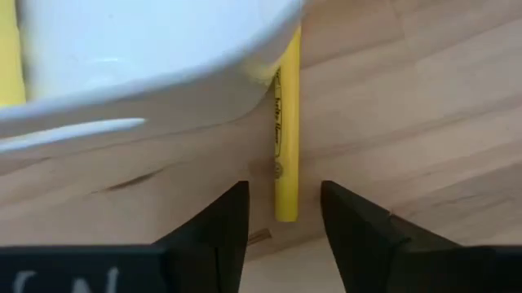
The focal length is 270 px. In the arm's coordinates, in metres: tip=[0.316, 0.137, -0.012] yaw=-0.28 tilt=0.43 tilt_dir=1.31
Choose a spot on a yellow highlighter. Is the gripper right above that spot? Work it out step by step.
Yellow highlighter: at (285, 155)
Spot straight below the gripper: (287, 194)
Offset right in the picture ≈ -0.002 m
Offset up in the picture ≈ 0.016 m
Picture right, in the arm's axes = (cos(yaw), sin(yaw)) = (cos(-0.28), sin(-0.28)) = (0.961, -0.276)
Picture up, in the arm's axes = (-sin(yaw), cos(yaw)) = (0.276, 0.961)
Move = offset right × picture right + offset up × picture up = -0.002 × (0.961, -0.276) + 0.016 × (0.276, 0.961) = (0.002, 0.016) m
Target = tip + move = (0.316, 0.137) + (0.002, 0.016) = (0.318, 0.153) m
Length of the move = √(0.002² + 0.016²) = 0.016 m
Lined up (within 0.02 m)? 0.016 < 0.02, so yes
